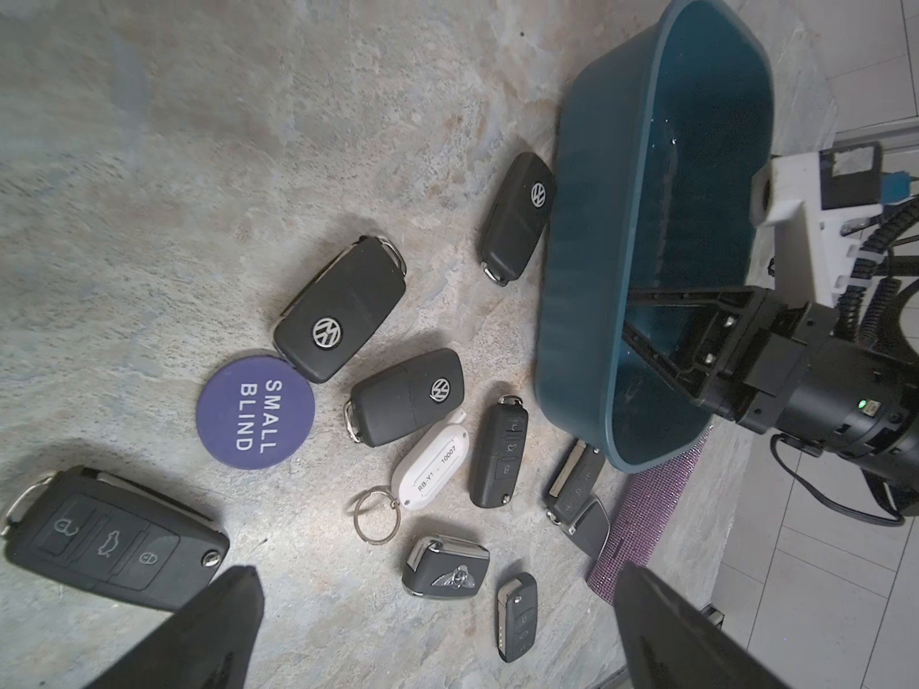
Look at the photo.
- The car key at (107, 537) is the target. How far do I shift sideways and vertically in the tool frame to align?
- left by 11.3 cm; down by 2.1 cm
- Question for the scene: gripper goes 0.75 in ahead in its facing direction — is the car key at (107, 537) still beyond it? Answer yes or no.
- yes
